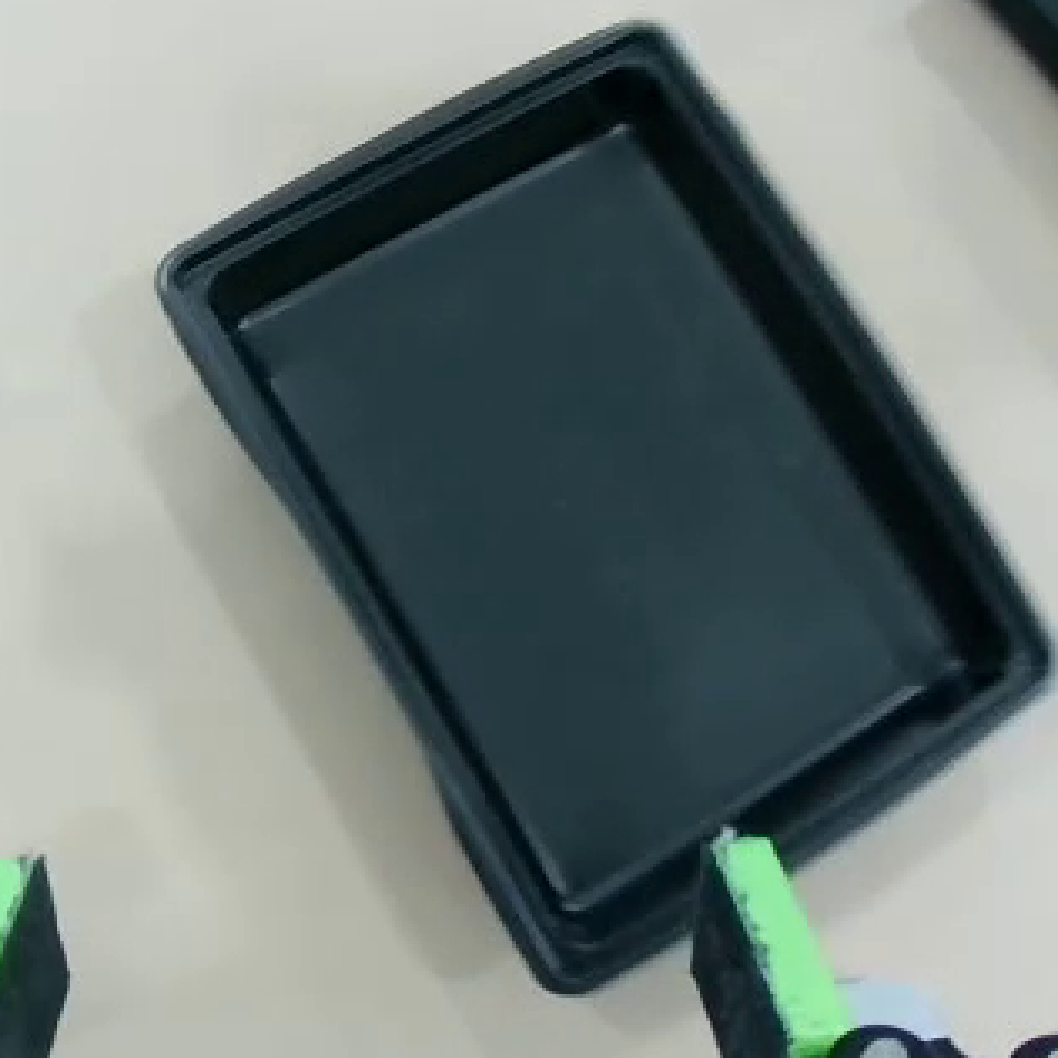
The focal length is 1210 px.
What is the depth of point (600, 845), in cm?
27.1
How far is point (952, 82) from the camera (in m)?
0.31
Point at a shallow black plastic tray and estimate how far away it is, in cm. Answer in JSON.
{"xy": [627, 503], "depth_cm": 28.7}
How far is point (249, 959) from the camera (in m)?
0.27
